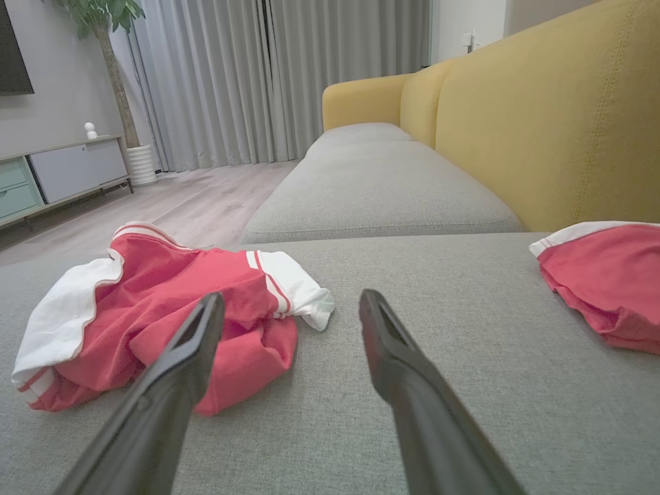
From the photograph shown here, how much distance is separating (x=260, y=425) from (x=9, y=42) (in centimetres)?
316.0

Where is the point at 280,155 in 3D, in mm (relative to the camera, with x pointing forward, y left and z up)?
(3752, 551, 1001)

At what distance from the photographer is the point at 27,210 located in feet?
6.12

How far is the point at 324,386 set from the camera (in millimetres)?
225

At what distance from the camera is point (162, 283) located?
0.924 feet

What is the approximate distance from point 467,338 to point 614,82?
48.4cm

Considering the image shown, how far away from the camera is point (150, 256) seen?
29.6 centimetres

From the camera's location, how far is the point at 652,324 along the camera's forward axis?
233mm

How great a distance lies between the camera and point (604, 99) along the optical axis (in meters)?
0.53

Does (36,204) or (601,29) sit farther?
(36,204)

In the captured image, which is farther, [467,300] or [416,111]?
[416,111]

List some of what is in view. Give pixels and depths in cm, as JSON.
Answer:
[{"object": "garment", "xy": [156, 309], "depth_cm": 20.8}]

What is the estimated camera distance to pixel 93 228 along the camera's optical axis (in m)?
1.99

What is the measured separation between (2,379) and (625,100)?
794 millimetres

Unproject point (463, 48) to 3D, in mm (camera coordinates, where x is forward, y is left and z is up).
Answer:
(2197, -788, 1184)

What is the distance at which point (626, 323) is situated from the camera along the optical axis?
0.778 feet

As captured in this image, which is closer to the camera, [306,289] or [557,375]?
[557,375]

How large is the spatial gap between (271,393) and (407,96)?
8.010 feet
